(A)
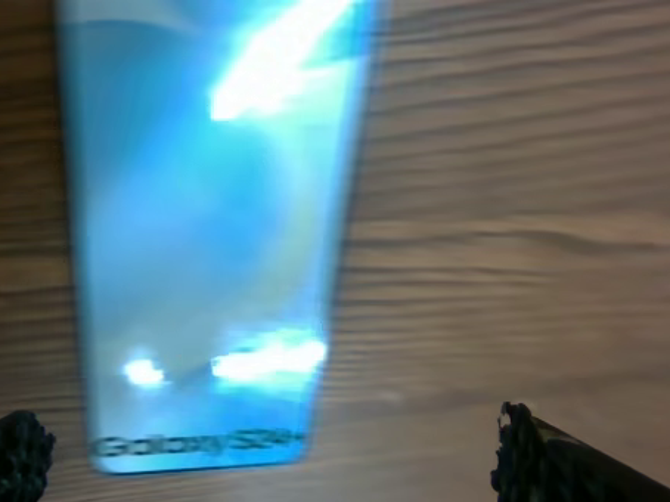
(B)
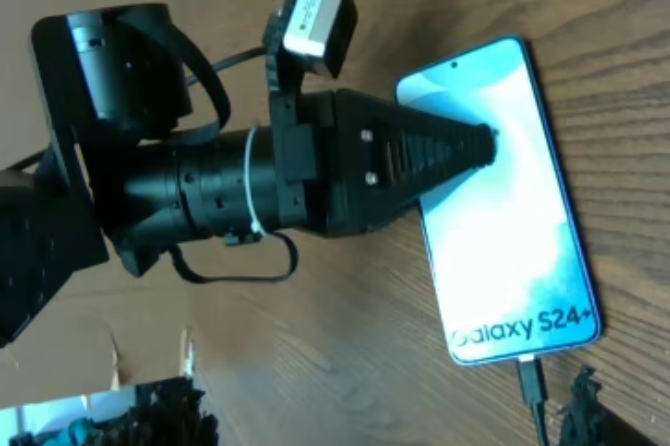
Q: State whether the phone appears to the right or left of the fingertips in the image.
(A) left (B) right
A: (B)
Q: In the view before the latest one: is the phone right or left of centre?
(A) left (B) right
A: (A)
